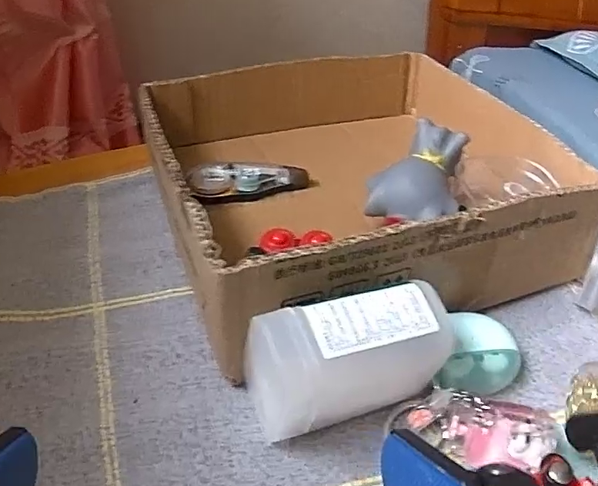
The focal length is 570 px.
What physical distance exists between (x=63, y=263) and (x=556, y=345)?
315 mm

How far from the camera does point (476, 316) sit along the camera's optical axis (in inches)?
11.96

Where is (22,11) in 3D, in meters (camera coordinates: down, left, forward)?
(-0.337, 0.371, 0.692)

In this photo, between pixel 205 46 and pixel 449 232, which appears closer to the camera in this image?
pixel 449 232

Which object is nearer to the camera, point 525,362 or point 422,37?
point 525,362

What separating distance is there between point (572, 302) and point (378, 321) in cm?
18.3

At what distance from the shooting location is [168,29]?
1095 mm

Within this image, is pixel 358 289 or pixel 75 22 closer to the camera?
pixel 358 289

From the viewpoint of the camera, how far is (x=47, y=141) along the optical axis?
77.1cm

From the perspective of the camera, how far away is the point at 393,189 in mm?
345

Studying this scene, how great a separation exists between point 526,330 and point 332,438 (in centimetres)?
14.3

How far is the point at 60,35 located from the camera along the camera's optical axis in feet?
2.448

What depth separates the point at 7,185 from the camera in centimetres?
44.0

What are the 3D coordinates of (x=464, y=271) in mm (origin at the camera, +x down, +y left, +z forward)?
(14, -89, 299)

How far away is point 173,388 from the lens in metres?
0.280

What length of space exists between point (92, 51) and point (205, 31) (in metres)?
0.393

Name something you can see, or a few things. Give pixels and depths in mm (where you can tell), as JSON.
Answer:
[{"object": "cardboard box", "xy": [409, 260], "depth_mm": 276}, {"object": "pink curtain", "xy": [32, 14], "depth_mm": 701}, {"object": "pink clear toy", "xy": [486, 426]}, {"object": "green egg", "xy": [482, 353], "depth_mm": 282}, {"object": "tape dispenser", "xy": [248, 183], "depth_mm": 395}, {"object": "white bottle", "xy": [340, 360], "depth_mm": 225}]

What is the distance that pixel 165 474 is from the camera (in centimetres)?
24.1
